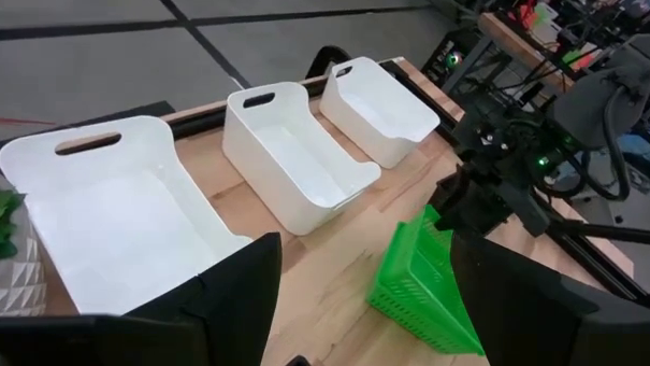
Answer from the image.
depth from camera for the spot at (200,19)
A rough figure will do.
Looks like 217 cm.
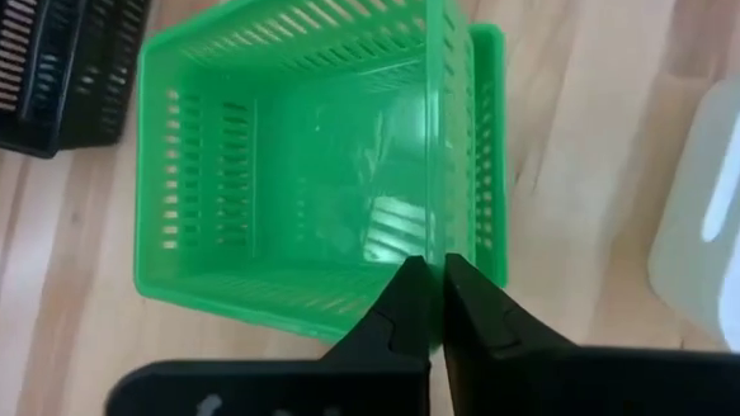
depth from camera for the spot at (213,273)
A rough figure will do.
Looks like 20 cm.
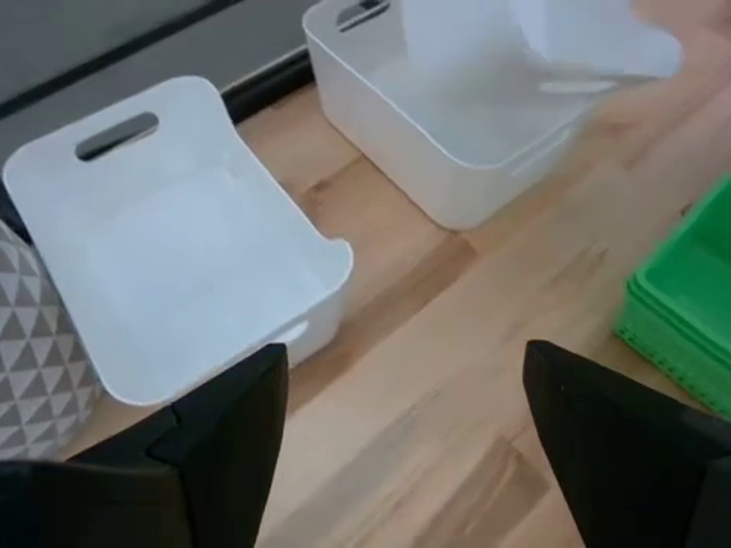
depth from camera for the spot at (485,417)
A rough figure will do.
Looks like 30 cm.
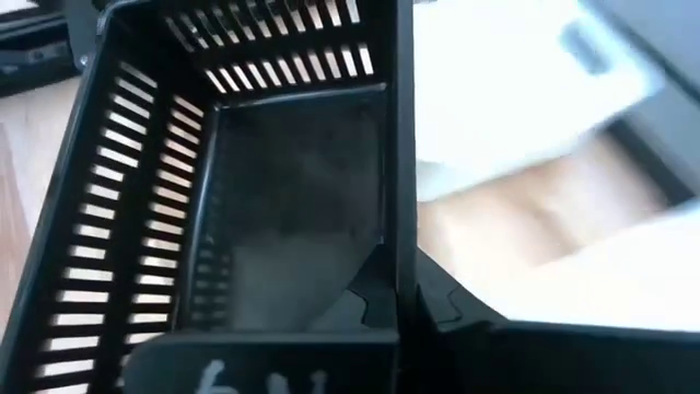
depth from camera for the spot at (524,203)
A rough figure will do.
Looks like 31 cm.
